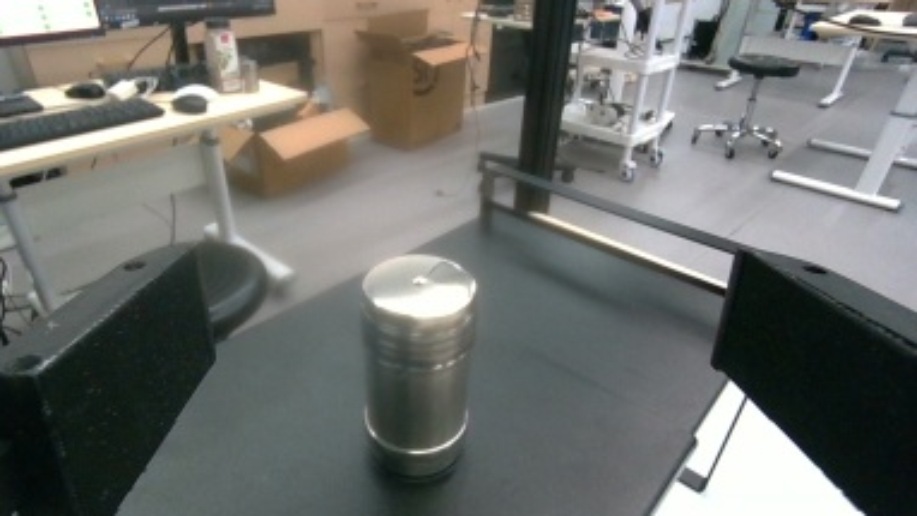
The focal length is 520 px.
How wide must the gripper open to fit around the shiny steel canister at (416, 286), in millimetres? 34 mm, roughly.
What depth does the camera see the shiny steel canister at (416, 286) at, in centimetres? Roughly 18 cm from the viewpoint.
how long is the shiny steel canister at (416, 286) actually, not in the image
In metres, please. around 0.09 m
